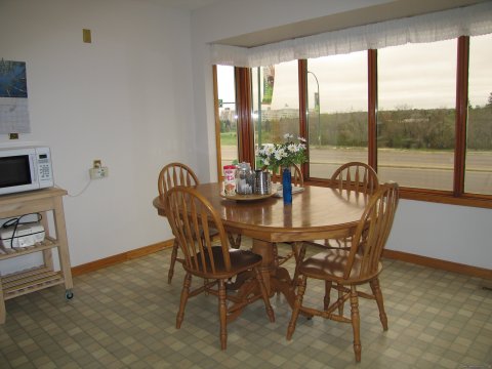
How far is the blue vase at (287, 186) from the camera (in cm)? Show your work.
Edges: (285, 167), (288, 204)
Physical size ≈ 24.0 cm
Apparent size = √((288 − 285)² + (204 − 167)²) = 37 px
Focal length ≈ 410 px
Distance = focal length × physical size ÷ apparent size = 410 × 24.0 ÷ 37 = 265.9 cm
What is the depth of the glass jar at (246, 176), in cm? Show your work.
Edges: (245, 162), (244, 194)
Physical size ≈ 22.3 cm
Apparent size = √((245 − 244)² + (194 − 162)²) = 32 px
Distance = focal length × physical size ÷ apparent size = 410 × 22.3 ÷ 32 = 285.7 cm
